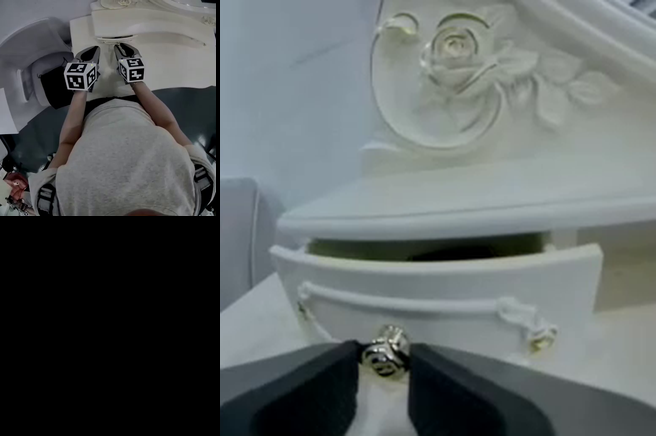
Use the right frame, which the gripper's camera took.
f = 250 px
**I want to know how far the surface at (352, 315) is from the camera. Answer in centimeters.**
11.7 centimeters

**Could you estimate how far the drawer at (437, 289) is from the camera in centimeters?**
11.0 centimeters

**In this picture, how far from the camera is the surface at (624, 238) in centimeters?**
21.2 centimeters

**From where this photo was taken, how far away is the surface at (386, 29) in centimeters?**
19.4 centimeters

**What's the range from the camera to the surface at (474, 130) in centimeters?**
21.8 centimeters

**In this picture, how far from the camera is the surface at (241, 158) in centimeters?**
33.0 centimeters

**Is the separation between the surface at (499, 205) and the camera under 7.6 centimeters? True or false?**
false

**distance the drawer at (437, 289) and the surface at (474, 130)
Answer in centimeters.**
15.5 centimeters

